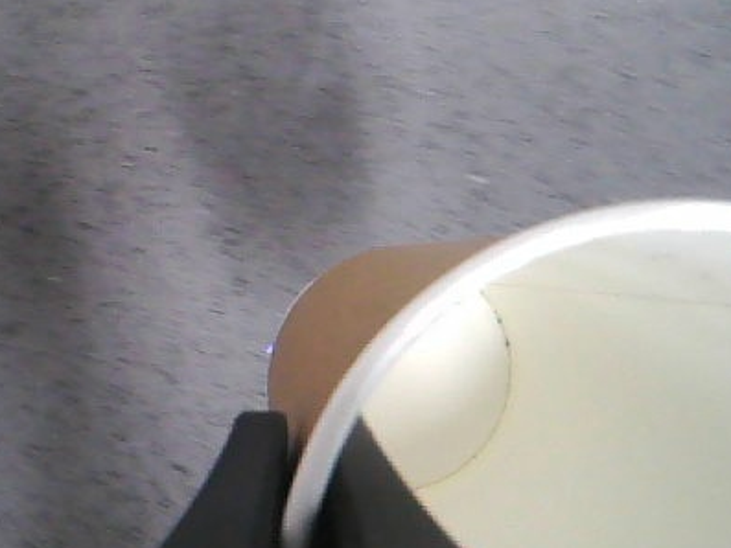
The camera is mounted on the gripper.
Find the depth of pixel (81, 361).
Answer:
0.307 m
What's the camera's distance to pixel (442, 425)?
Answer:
0.210 m
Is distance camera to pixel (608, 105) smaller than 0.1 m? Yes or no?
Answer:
no
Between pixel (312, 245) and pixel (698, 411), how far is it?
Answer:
0.195 m
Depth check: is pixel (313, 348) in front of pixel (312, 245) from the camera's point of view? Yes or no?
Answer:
yes
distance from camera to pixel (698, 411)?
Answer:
0.150 m
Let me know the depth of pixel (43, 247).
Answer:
0.311 m
